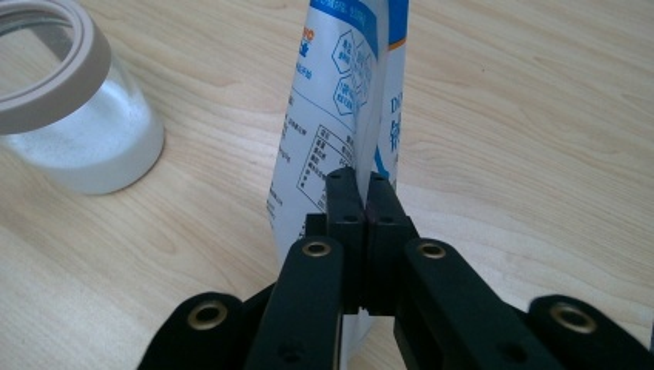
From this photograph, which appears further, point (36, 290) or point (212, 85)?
point (212, 85)

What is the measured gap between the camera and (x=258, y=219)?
0.221 metres

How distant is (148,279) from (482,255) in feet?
0.685

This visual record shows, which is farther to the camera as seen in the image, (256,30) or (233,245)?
(256,30)

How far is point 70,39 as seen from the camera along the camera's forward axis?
18.0cm

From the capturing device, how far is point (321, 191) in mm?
143

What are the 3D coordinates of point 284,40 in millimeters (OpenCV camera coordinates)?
(-36, -124, 289)

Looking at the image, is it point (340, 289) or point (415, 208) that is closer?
point (340, 289)

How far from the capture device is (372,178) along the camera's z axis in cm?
10.8

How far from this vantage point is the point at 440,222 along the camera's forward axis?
224mm

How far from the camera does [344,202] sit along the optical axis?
89 millimetres

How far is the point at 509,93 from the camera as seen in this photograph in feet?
0.894

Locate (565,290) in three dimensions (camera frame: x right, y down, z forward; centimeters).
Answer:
(14.9, 6.6, 20.8)

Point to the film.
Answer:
(364, 202)

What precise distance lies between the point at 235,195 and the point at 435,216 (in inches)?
5.36

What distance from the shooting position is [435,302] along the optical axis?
5.8 centimetres

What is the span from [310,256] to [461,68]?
267 millimetres

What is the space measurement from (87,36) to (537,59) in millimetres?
328
